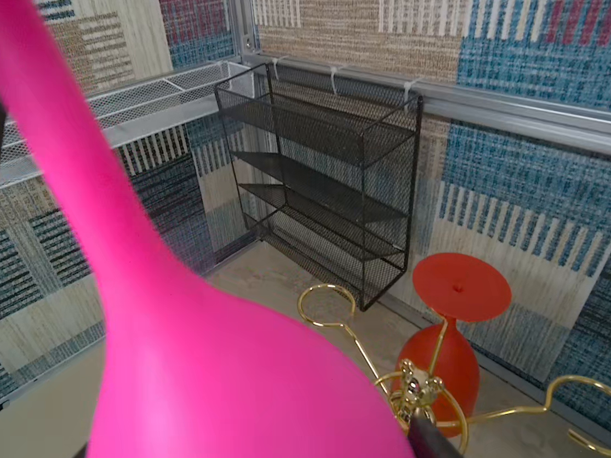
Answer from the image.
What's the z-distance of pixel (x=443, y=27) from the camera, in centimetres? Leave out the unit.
48.9
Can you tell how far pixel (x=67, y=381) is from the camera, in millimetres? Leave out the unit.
617
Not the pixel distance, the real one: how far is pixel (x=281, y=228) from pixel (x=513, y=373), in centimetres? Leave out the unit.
47.6
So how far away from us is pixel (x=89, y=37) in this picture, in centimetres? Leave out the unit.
55.3
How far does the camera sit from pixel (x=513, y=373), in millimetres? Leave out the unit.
633
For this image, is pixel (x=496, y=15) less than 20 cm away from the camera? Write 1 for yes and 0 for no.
0
